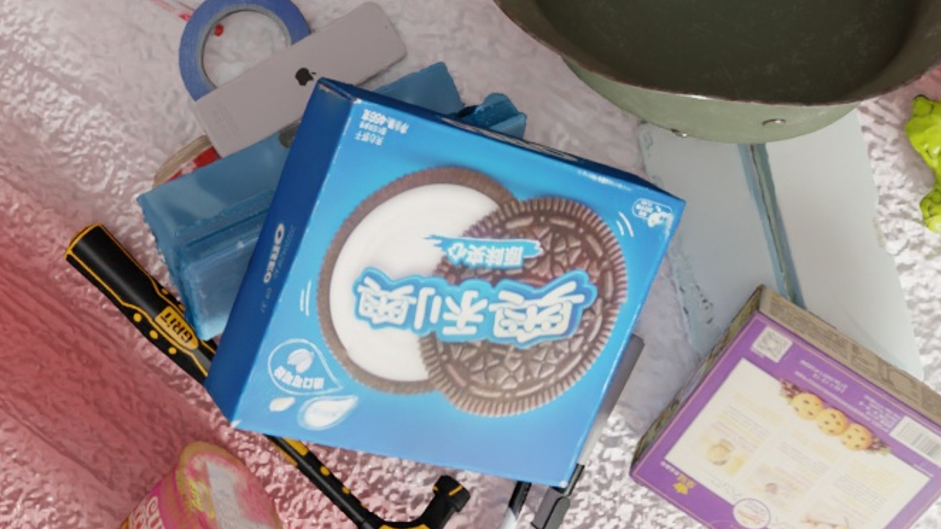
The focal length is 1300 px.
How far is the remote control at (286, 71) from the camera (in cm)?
86.2
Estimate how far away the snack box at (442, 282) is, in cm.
75.9
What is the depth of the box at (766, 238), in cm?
81.3
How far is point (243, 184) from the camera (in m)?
0.77
